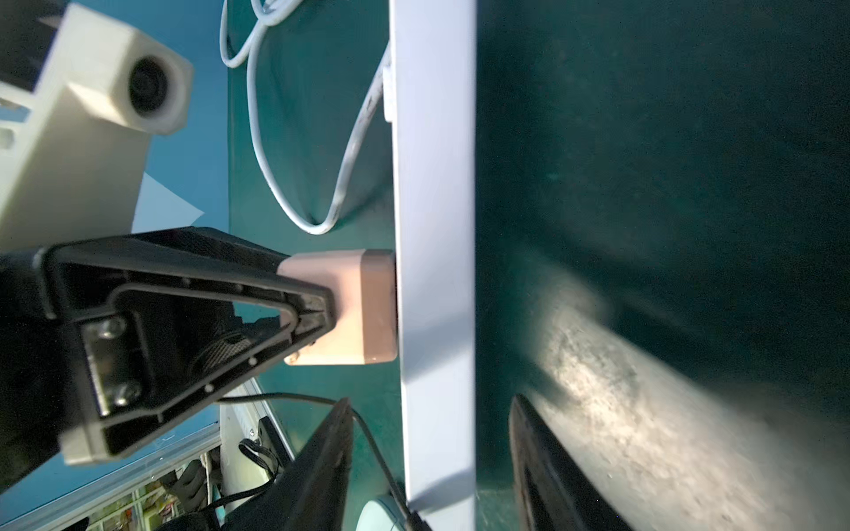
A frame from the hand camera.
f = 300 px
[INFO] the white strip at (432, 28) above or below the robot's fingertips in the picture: above
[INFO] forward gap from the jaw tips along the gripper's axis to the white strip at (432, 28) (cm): 3.7
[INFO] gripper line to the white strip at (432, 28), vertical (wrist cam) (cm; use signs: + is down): -10.3
